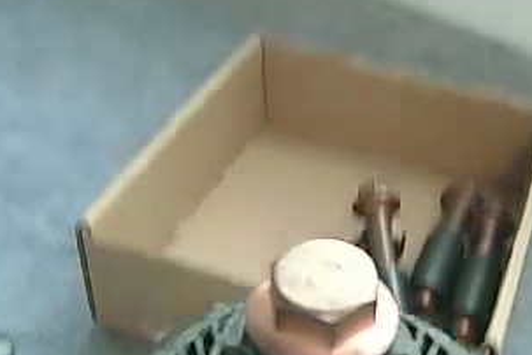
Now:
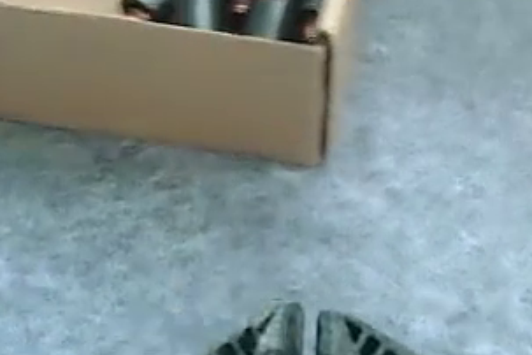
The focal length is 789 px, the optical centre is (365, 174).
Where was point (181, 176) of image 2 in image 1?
out of view
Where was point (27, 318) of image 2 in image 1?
out of view
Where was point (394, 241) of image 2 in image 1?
out of view
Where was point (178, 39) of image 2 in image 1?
hidden
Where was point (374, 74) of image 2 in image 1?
out of view
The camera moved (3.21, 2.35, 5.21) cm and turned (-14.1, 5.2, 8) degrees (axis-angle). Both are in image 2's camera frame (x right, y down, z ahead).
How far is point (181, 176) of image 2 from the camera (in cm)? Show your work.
Same point in image 1: out of view, so can't triangulate
Estimated depth ≈ 23.8 cm
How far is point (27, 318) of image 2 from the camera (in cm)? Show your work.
Same point in image 1: out of view, so can't triangulate
Estimated depth ≈ 20.7 cm
